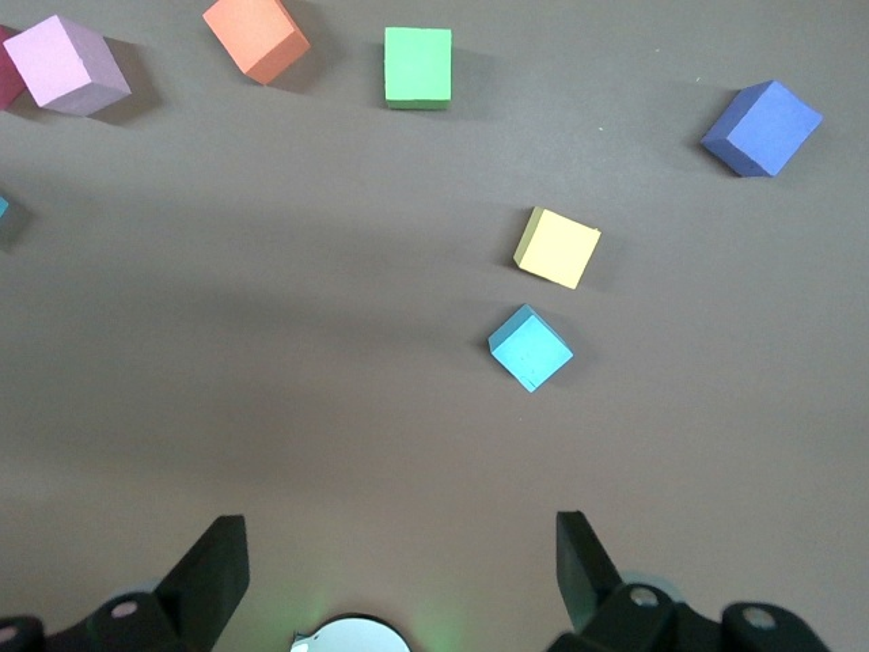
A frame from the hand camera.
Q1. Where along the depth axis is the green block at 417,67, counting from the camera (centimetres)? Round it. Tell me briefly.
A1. Roughly 47 cm.

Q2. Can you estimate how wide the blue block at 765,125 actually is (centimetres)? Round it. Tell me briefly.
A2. Around 7 cm across.

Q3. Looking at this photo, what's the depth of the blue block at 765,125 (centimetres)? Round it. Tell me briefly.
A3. The blue block at 765,125 sits about 47 cm away.

